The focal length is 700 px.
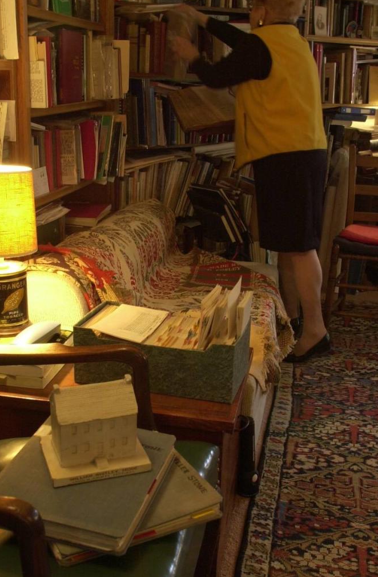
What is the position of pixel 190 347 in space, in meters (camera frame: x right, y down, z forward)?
(0.00, 0.13, 1.58)

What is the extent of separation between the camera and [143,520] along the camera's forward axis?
3.83ft

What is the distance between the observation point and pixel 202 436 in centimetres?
157

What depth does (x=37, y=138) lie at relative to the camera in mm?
2472

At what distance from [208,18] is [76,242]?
1210 mm

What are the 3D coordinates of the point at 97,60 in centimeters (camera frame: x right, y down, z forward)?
(-39, -97, 301)

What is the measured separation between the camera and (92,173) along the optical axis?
2.96m

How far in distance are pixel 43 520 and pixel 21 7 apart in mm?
1513

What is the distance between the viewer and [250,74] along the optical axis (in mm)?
2737

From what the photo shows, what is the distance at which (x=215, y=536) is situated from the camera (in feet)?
5.27

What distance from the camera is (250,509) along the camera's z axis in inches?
83.3

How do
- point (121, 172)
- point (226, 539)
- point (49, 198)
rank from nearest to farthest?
point (226, 539), point (49, 198), point (121, 172)

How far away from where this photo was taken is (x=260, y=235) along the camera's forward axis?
303 cm

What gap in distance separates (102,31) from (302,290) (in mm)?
1463

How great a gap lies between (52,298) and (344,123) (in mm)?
3208

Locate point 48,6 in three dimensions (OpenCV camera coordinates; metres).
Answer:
(-0.49, -0.97, 2.43)

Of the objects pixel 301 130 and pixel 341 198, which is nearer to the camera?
pixel 301 130

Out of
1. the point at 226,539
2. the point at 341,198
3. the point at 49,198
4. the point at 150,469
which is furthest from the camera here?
the point at 341,198

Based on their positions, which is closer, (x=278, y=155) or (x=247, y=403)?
(x=247, y=403)

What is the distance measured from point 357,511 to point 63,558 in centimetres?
127

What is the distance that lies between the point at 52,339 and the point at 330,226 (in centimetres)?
235

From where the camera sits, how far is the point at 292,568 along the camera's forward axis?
1865mm

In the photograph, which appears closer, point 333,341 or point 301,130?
point 301,130
